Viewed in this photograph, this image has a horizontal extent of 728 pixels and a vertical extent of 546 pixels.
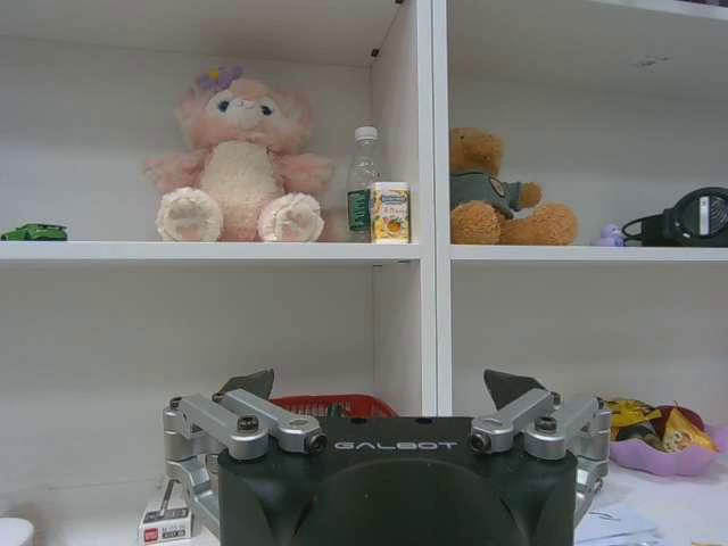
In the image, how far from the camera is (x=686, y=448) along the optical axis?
645mm

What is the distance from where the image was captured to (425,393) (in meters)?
0.526

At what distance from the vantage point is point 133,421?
673 millimetres

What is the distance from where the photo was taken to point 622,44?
0.691 meters

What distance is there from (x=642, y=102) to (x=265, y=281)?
0.811 metres

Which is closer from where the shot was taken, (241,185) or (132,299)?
(241,185)

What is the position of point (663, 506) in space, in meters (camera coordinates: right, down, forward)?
(0.405, 0.307, 0.591)

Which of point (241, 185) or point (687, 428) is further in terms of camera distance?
point (687, 428)

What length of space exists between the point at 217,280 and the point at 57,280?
0.230 m

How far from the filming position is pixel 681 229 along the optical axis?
2.287 feet

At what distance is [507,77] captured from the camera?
79.4cm

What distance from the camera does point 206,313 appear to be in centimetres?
69.5

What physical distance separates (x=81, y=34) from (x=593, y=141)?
88.8 centimetres

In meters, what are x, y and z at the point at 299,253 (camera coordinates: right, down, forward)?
(-0.067, -0.027, 0.495)

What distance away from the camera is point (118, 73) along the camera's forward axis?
2.213ft

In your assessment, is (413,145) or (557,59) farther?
(557,59)

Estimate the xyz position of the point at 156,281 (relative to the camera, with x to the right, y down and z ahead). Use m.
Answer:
(-0.313, 0.007, 0.680)

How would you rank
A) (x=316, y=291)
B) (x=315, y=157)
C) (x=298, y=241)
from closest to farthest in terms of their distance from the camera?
(x=298, y=241)
(x=315, y=157)
(x=316, y=291)

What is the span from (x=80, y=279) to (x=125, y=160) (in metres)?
0.191

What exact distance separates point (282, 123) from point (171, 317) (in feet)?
1.115

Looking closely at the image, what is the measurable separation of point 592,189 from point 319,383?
0.632 metres

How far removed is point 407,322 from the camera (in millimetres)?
577

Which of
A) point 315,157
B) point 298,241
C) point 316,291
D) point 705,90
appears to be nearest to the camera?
point 298,241
